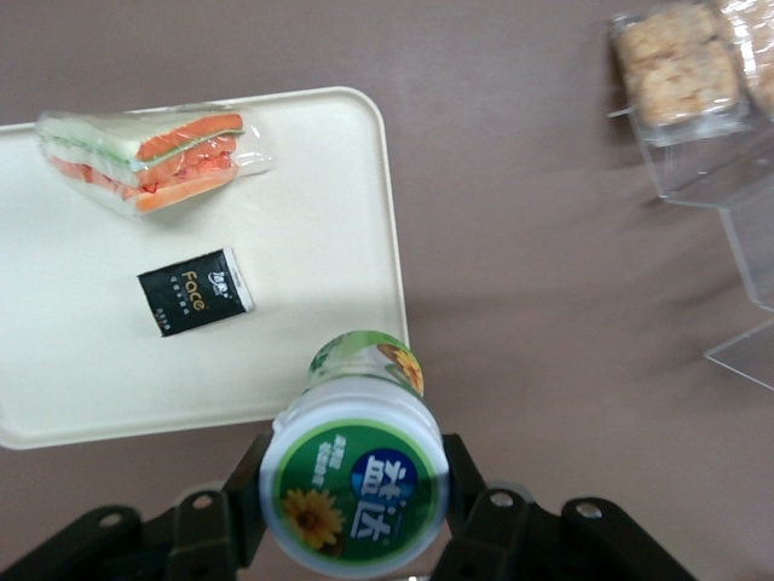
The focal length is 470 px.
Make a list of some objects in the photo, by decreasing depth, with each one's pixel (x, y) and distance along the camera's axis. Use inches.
- white tray: [84, 357], 16.0 in
- clear acrylic stand: [732, 174], 15.5 in
- black tissue packet: [188, 294], 14.4 in
- wrapped sandwich: [681, 80], 12.9 in
- wrapped sandwich: [143, 162], 11.1 in

